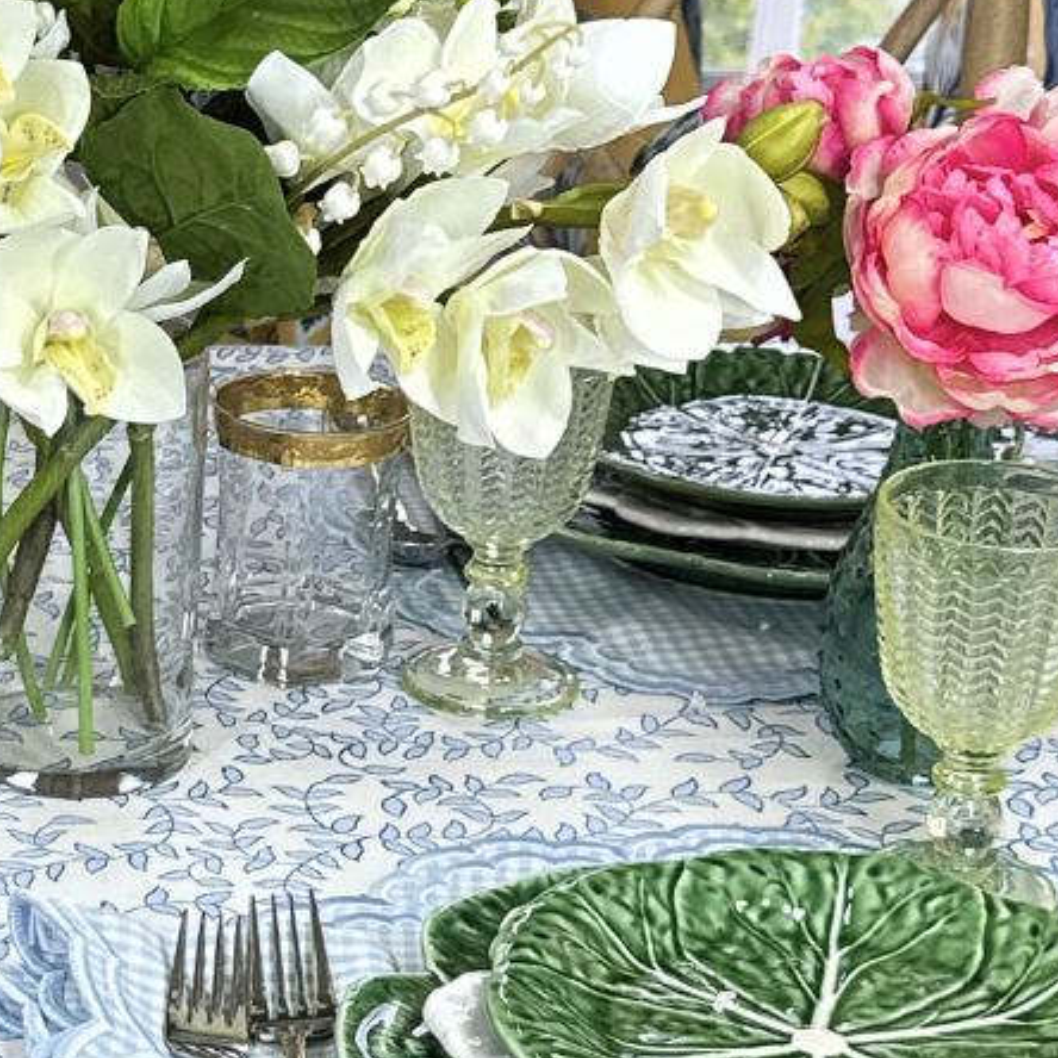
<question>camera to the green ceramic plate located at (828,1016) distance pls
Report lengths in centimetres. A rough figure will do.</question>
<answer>136</answer>
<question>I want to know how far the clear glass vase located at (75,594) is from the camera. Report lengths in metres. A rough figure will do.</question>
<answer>1.56</answer>
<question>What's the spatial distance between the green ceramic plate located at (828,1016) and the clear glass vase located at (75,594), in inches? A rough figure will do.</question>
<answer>13</answer>
